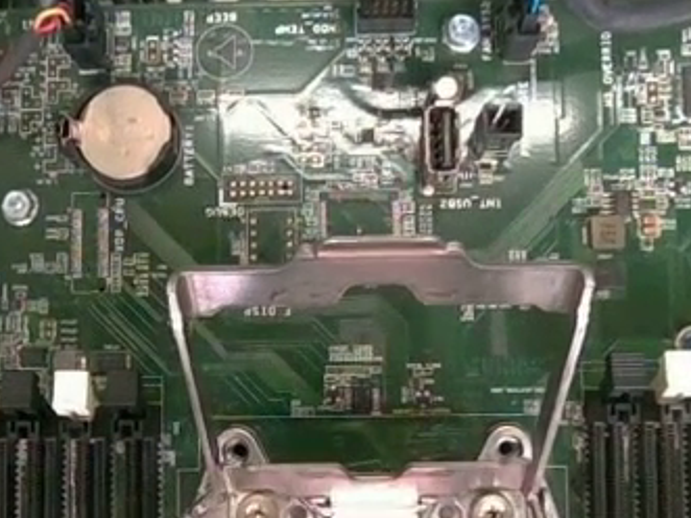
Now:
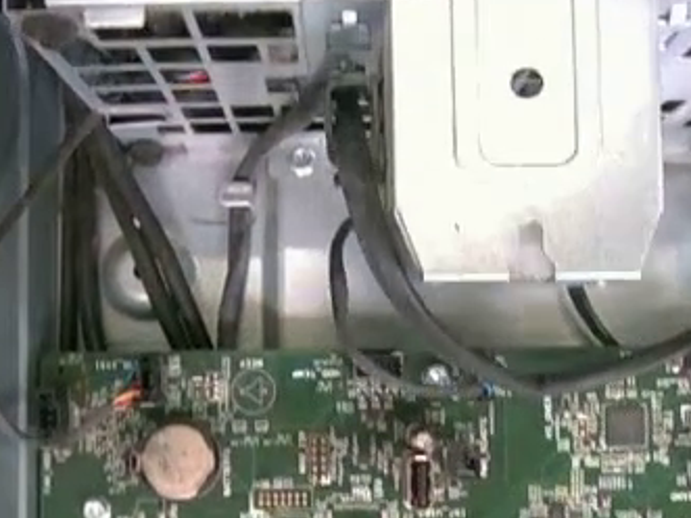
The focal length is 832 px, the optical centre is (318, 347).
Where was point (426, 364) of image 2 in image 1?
[447, 14]
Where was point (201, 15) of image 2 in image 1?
out of view
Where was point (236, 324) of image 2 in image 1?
out of view
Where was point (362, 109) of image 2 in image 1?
out of view
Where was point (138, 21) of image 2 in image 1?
out of view
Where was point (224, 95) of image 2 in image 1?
out of view
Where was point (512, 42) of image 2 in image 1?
out of view
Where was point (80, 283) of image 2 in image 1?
out of view
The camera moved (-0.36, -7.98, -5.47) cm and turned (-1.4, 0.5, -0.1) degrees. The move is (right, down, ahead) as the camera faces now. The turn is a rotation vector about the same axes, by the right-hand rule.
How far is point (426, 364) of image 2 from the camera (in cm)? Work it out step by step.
In image 1: (447, 14)
Lens distortion: small
With the camera's turn undone = (447, 14) rotated by (1.4, -0.5, 0.1) degrees = (441, -9)
Shift in y = -9 − 364 = -373 px
Pixels from centre = -9 − 347 = -356 px
Depth = (focal length × move down − pixels from centre × move ahead) / shift = (832 × (-7.98) − (-356) × (-5.47)) / (-373) = (-6639.36 − 1947.32) / (-373) = -8586.68 / (-373) = 23.0 cm
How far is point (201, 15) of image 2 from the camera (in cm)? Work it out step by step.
In image 1: out of view, so can't triangulate
Estimated depth ≈ 16.1 cm
